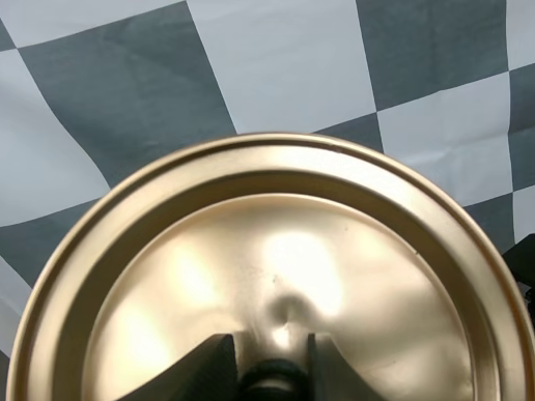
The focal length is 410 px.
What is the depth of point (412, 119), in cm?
47.3
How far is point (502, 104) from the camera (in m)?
0.471
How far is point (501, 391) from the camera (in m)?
0.140
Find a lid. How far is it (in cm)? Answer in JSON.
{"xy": [264, 238], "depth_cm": 15.1}
